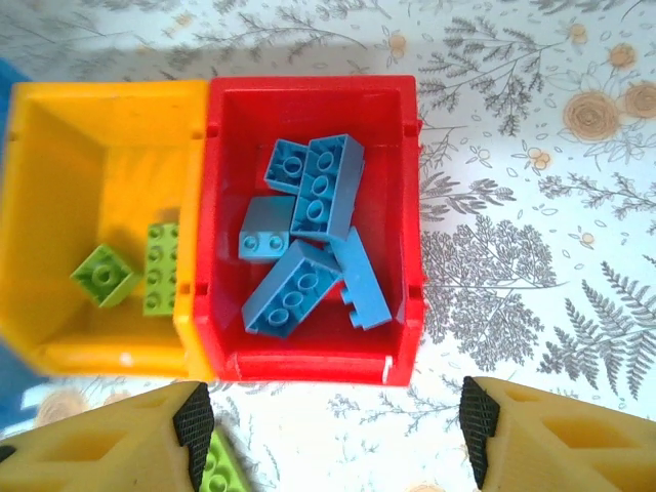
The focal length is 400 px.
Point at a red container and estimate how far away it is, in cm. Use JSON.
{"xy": [253, 112], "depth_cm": 25.2}
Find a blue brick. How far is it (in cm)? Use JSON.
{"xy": [303, 276], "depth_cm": 24.3}
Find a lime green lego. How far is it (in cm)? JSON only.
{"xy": [106, 276], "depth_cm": 28.0}
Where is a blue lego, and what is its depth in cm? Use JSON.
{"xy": [264, 228], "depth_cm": 25.6}
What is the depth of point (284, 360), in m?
0.237
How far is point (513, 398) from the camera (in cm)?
7.9
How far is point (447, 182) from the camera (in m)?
0.295
